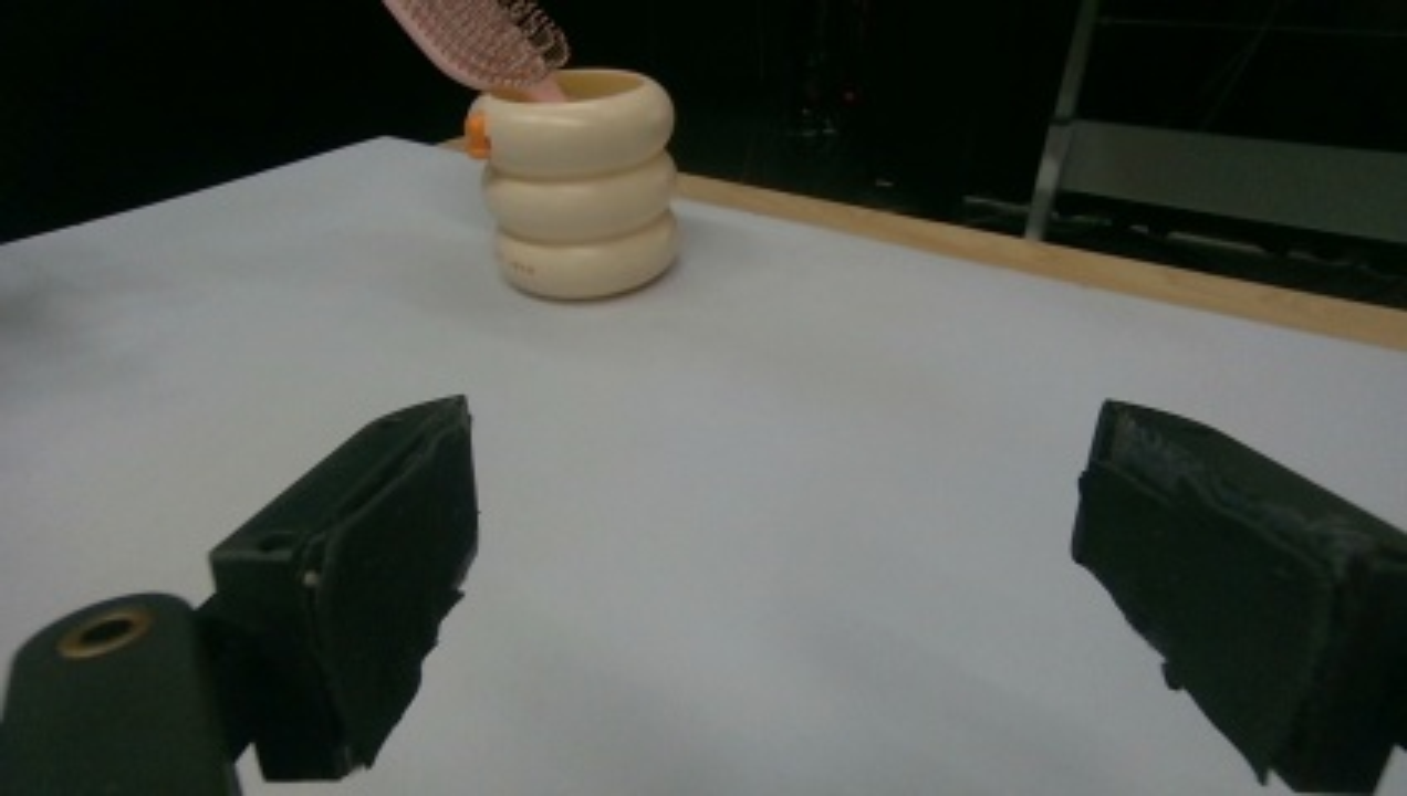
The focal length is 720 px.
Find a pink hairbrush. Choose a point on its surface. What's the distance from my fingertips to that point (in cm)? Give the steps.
Where the fingertips would meet: at (759, 439), depth ≈ 11.2 cm
Pink hairbrush: at (489, 41), depth ≈ 34.7 cm
Ahead = object depth − fingertip depth = 34.7 − 11.2 = 23.5 cm
Right of the fingertips ≈ -11.2 cm
Down from the fingertips ≈ -17.9 cm
Distance = √(ahead² + right² + down²) = √(23.5² + (-11.2)² + (-17.9)²) = 31.6 cm
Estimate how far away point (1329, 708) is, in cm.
6.1
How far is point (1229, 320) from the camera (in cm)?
34.5
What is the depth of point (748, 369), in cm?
32.1
